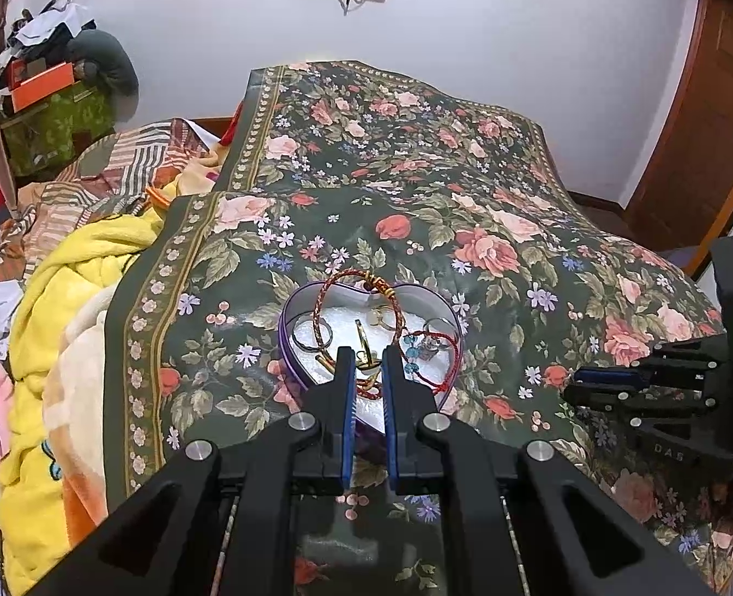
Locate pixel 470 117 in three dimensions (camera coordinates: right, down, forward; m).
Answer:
(0.243, -0.418, 0.672)

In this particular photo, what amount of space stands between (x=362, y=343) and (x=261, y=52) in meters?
1.444

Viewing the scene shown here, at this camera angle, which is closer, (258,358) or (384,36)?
(258,358)

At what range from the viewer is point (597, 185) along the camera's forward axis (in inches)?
68.33

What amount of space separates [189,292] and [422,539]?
20.5 centimetres

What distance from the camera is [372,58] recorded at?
1162 millimetres

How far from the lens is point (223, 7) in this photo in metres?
0.880

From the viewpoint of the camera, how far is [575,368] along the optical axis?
0.720 feet

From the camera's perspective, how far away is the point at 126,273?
0.215m

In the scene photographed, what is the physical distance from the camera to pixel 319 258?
0.246 meters

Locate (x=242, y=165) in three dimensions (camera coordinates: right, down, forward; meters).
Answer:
(-0.181, -0.189, 0.435)

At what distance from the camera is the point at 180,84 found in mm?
1098

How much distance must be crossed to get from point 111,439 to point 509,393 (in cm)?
26.7

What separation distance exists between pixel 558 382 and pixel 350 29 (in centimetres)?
144.6

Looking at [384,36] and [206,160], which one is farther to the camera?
[384,36]

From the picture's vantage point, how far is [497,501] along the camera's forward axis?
54 millimetres

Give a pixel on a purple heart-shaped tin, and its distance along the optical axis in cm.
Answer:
(290, 351), 16.2 cm

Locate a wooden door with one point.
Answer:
(713, 112)

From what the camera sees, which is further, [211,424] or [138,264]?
[138,264]

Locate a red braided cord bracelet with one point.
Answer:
[336,297]
